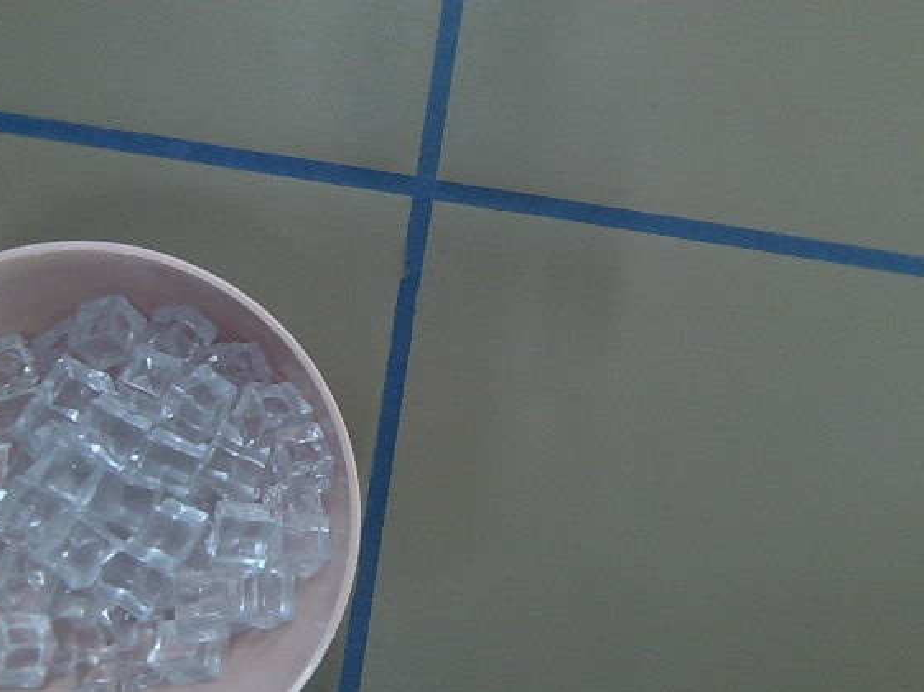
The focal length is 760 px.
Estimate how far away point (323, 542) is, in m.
0.32
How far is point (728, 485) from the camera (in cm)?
38.3
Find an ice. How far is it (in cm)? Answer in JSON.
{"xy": [22, 643], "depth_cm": 32.0}
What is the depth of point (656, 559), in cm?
38.2
